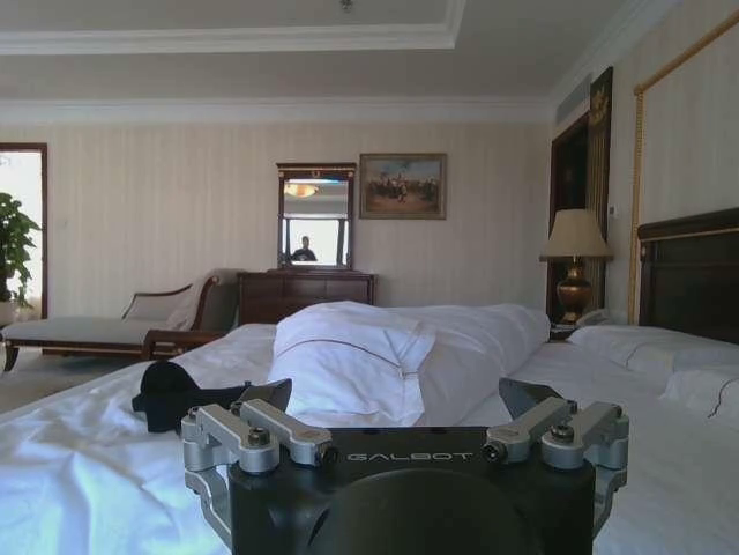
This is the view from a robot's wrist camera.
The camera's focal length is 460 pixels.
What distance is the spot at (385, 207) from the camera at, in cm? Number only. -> 423.9
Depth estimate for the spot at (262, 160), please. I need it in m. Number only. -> 4.312
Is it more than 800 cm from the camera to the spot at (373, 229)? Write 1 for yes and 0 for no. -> 0
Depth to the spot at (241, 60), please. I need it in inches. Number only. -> 135.4
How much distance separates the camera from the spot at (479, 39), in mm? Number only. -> 3112
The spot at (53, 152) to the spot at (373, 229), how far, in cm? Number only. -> 322.9
